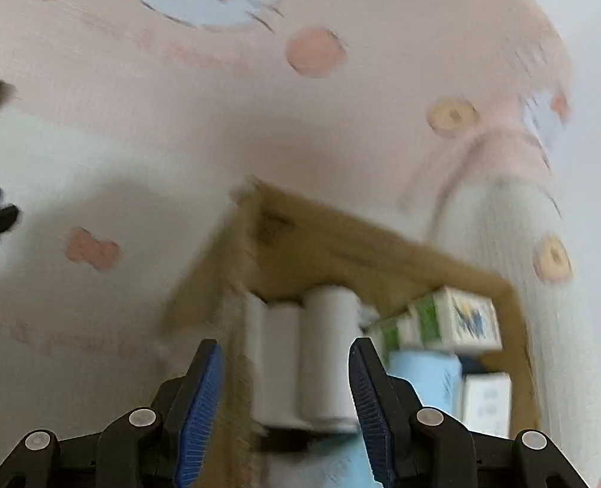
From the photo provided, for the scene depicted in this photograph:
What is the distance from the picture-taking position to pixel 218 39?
1.226 ft

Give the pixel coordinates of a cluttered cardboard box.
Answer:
(341, 259)

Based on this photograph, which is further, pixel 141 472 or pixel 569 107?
pixel 569 107

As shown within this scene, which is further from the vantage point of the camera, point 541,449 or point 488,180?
point 488,180

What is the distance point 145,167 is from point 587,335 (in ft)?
2.017

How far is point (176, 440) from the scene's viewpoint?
0.069 metres

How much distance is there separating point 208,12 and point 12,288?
0.359 m

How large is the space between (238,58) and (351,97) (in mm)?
146

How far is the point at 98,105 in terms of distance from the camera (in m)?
0.381

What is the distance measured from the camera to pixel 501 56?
337mm

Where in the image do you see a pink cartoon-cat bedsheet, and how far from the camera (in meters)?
(222, 100), 0.426 meters

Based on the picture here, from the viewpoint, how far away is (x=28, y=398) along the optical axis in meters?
0.239

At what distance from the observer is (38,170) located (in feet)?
1.090

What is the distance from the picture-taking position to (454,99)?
383 mm

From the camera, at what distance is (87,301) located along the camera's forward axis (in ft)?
1.038

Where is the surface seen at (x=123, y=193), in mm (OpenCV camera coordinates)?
(-206, -59, 387)

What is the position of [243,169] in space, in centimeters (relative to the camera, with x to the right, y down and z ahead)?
(-7.3, -9.6, 46.1)

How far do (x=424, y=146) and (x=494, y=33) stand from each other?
0.566 feet

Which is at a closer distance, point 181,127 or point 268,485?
point 268,485
